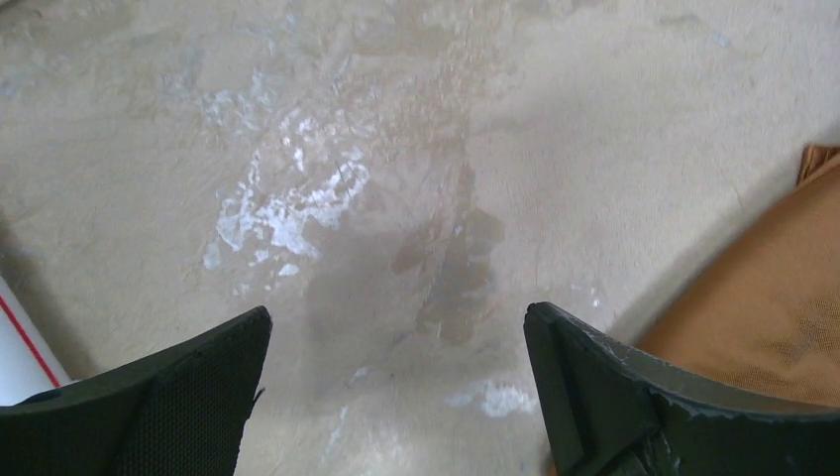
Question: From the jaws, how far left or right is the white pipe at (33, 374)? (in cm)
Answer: left by 13.8

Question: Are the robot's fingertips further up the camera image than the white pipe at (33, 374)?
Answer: yes

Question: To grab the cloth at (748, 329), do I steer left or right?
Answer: right

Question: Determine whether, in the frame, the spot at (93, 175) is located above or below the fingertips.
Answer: above

